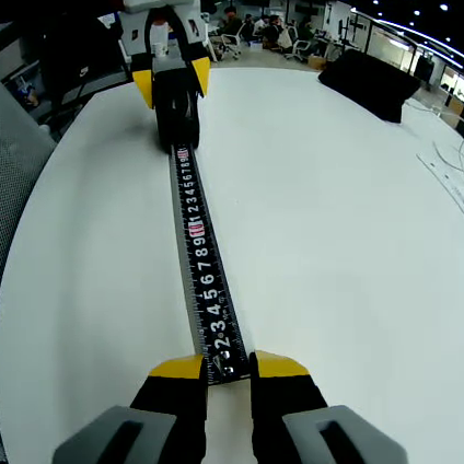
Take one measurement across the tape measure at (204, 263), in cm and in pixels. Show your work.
Actual size ≈ 2.7 cm
Edges: (182, 269), (221, 259)
Apparent size = sqrt((221 - 182)^2 + (269 - 259)^2) = 40 px
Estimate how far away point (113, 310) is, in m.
0.140
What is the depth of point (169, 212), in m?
0.187
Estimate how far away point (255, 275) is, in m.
0.155
